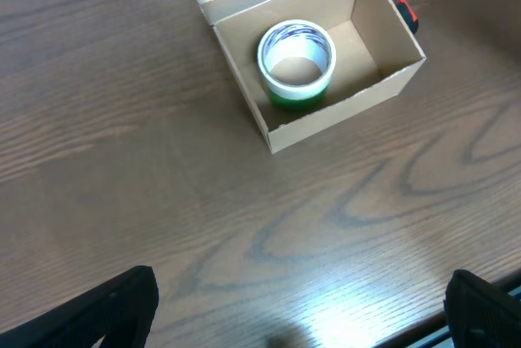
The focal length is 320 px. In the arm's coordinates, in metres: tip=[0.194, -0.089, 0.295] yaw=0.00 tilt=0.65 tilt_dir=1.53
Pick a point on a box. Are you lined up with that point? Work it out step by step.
Box: at (380, 55)
Where the gripper would land if lowered vertically: (291, 246)
Error right in the picture ≈ 0.115 m
Error up in the picture ≈ 0.248 m
Picture right, in the arm's axes = (cos(yaw), sin(yaw)) = (cos(0.00), sin(0.00)) = (1.000, 0.000)
Picture up, in the arm's axes = (-sin(yaw), cos(yaw)) = (0.000, 1.000)
Move = error right · picture right + error up · picture up = 0.115 · (1.000, 0.000) + 0.248 · (0.000, 1.000) = (0.115, 0.248) m
Goal = tip + move = (0.194, -0.089) + (0.115, 0.248) = (0.309, 0.159) m
Distance to move = √(0.115² + 0.248²) = 0.273 m
Lined up (within 0.02 m)? 0.273 ≥ 0.02, so no
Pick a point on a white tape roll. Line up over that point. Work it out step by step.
White tape roll: at (295, 38)
Where the gripper would land if lowered vertically: (291, 246)
Error right in the picture ≈ 0.003 m
Error up in the picture ≈ 0.253 m
Picture right, in the arm's axes = (cos(yaw), sin(yaw)) = (cos(0.00), sin(0.00)) = (1.000, 0.000)
Picture up, in the arm's axes = (-sin(yaw), cos(yaw)) = (0.000, 1.000)
Move = error right · picture right + error up · picture up = 0.003 · (1.000, 0.000) + 0.253 · (0.000, 1.000) = (0.003, 0.253) m
Goal = tip + move = (0.194, -0.089) + (0.003, 0.253) = (0.197, 0.164) m
Distance to move = √(0.003² + 0.253²) = 0.253 m
Lined up before the move (within 0.02 m)? 0.253 ≥ 0.02, so no
